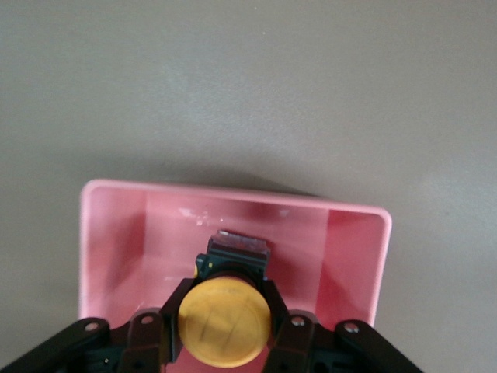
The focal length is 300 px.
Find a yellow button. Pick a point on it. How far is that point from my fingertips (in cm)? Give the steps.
Where the fingertips would meet: at (230, 297), depth ≈ 16.4 cm
Yellow button: at (225, 315), depth ≈ 12.1 cm
Ahead = object depth - fingertip depth = 12.1 - 16.4 = -4.3 cm
Right of the fingertips ≈ 0.1 cm
Down from the fingertips ≈ -0.8 cm
Distance = √(ahead² + right² + down²) = √((-4.3)² + 0.1² + (-0.8)²) = 4.4 cm
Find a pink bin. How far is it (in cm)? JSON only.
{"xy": [145, 232], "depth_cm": 20.6}
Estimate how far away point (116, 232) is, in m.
0.164
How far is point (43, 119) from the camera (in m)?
0.196
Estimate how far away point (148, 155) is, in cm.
20.1
